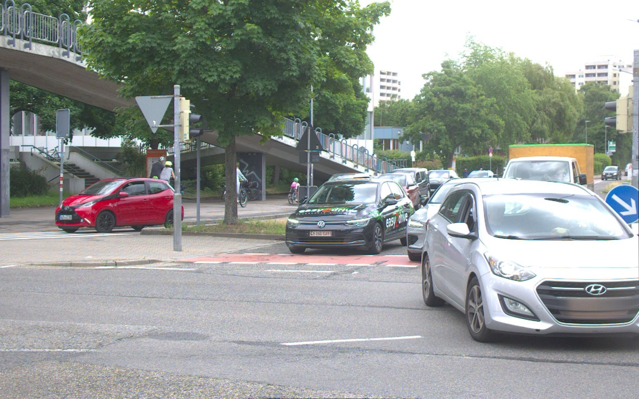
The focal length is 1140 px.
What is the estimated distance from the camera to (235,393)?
7938mm

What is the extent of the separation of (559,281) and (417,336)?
5.48ft

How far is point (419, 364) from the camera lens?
9.27 meters

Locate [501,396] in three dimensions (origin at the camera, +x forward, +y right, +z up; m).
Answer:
(7.89, 1.28, -1.38)

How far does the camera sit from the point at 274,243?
25.4 m

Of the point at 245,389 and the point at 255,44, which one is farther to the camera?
the point at 255,44

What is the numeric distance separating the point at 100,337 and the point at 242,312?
2.35m

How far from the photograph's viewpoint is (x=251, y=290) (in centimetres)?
1512

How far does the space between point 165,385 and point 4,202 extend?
28.6 m

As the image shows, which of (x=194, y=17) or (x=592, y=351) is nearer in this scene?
(x=592, y=351)

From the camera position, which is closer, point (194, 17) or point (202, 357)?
point (202, 357)

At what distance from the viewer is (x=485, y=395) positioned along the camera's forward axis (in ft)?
26.1

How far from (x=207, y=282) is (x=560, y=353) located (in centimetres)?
698

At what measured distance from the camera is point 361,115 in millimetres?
68600

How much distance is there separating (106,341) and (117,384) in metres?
2.37

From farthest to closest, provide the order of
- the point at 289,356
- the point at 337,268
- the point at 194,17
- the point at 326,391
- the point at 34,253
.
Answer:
the point at 194,17 → the point at 34,253 → the point at 337,268 → the point at 289,356 → the point at 326,391

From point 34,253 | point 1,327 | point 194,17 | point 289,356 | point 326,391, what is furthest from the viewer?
point 194,17

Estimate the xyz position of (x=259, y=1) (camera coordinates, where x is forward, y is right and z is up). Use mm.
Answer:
(24964, -1271, 4219)

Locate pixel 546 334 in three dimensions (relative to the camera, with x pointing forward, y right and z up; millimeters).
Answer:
(9874, 1983, -1200)

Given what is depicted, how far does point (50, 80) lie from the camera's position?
38.0 meters

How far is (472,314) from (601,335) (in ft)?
4.51

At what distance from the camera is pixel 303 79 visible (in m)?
25.3

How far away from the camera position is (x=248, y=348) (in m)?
10.2
